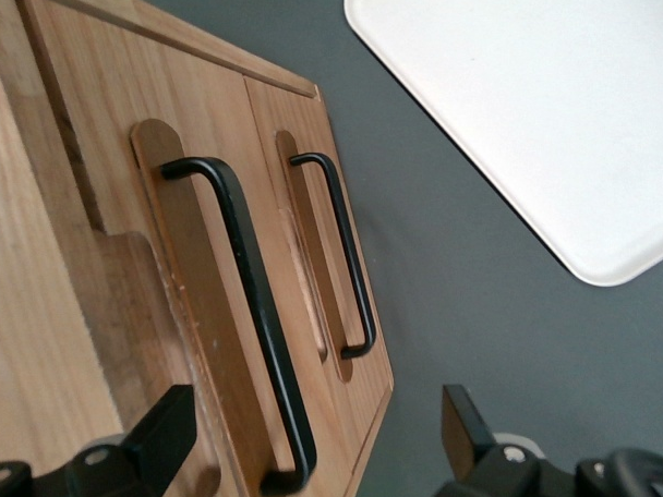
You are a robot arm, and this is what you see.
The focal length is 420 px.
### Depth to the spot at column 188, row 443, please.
13.7 cm

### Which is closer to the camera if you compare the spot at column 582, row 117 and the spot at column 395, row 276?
the spot at column 582, row 117

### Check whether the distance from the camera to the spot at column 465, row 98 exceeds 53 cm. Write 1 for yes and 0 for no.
0

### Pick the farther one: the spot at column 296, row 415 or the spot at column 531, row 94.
the spot at column 531, row 94

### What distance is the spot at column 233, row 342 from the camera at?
19.6 cm

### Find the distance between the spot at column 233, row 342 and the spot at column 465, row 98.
32.0 cm

